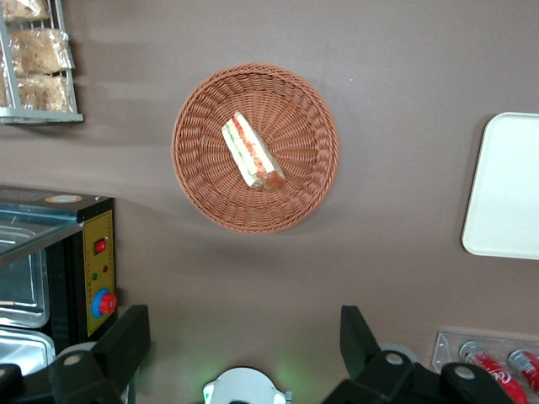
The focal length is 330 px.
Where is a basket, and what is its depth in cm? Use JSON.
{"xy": [287, 111], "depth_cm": 58.9}
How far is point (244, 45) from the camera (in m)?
0.58
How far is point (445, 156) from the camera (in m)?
0.60
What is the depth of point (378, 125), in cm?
59.6
